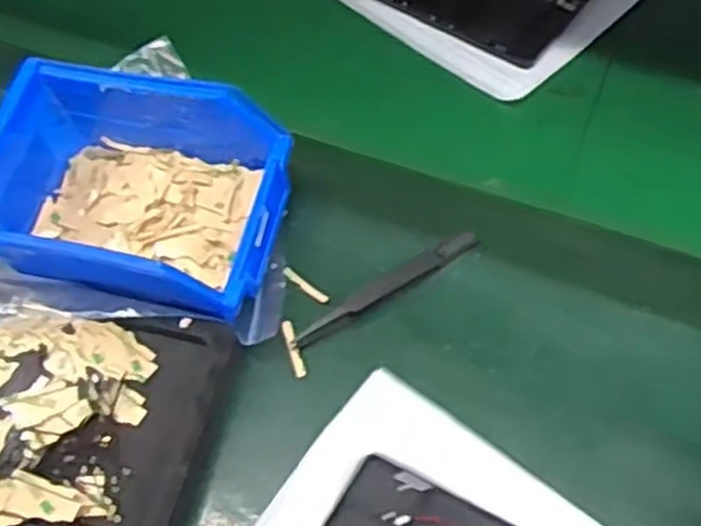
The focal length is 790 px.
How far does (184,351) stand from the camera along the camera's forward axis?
1.324 feet

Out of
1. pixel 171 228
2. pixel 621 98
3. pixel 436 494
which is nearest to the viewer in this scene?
pixel 436 494

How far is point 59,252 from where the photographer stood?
0.397 m

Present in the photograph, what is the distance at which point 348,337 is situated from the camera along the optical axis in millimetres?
406

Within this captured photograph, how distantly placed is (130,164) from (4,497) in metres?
0.188

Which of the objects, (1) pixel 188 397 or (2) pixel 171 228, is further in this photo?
(2) pixel 171 228

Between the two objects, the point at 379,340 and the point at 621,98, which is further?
the point at 621,98

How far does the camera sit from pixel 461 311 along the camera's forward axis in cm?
40.2

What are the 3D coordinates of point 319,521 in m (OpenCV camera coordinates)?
(-0.013, 0.109, 0.336)

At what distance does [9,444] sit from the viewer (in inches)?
15.09

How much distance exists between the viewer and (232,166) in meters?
0.455

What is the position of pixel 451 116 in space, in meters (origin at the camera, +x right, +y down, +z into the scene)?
(0.061, -0.089, 0.473)

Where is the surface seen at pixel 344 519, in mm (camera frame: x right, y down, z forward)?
(-2, 108, 336)

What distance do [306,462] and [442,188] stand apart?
0.171m

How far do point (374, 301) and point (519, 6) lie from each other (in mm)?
255

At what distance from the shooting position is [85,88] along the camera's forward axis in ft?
1.523

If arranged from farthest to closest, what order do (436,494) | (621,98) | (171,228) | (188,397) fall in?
(621,98) → (171,228) → (188,397) → (436,494)

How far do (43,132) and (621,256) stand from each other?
331 mm

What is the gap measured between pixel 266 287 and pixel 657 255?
0.711 feet

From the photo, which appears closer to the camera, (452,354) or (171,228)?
(452,354)

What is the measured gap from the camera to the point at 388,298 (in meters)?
0.408

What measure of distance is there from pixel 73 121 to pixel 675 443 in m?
0.371

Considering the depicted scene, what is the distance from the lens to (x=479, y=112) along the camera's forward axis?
47.8 cm
